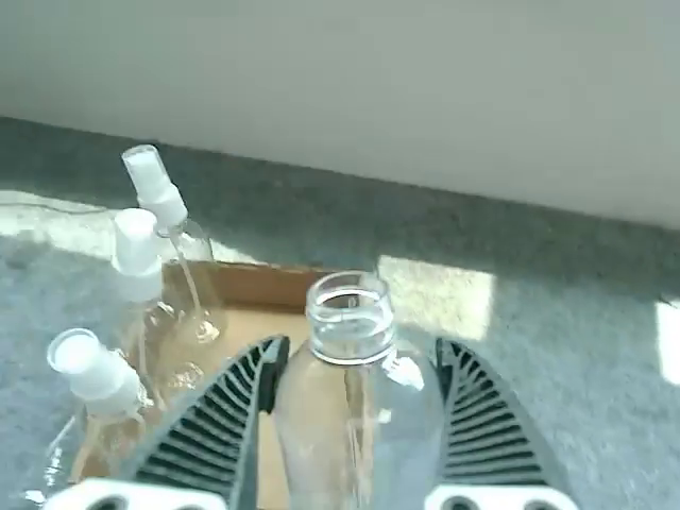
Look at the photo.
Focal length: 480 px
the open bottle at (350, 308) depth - 112 millimetres
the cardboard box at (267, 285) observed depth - 354 millimetres
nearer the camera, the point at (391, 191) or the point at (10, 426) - the point at (10, 426)
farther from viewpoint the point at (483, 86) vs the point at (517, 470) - the point at (483, 86)
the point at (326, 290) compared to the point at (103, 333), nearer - the point at (326, 290)
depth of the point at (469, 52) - 382 millimetres
